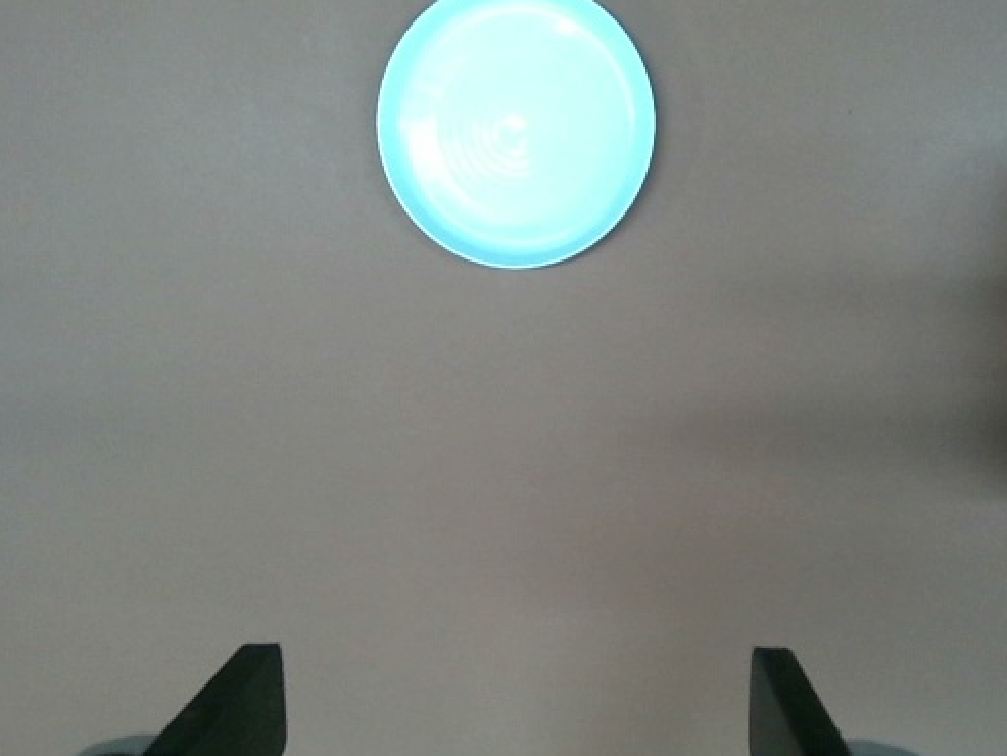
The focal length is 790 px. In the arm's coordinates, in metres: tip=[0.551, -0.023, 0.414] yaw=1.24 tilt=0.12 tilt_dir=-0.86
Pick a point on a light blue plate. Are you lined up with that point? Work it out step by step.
Light blue plate: pixel (515, 103)
Going straight down, the gripper lands at: (588, 366)
Gap right in the image ≈ -0.046 m
Gap up in the image ≈ 0.182 m
Image right, in the arm's axes = (cos(yaw), sin(yaw)) = (cos(1.24), sin(1.24)) = (0.325, 0.946)
Image up, in the arm's axes = (-sin(yaw), cos(yaw)) = (-0.946, 0.325)
Move = gap right × image right + gap up × image up = -0.046 × (0.325, 0.946) + 0.182 × (-0.946, 0.325) = (-0.187, 0.016) m
Target = tip + move = (0.551, -0.023) + (-0.187, 0.016) = (0.364, -0.007) m
Distance to move = √((-0.187)² + 0.016²) = 0.188 m
Lined up (within 0.02 m)? 0.188 ≥ 0.02, so no
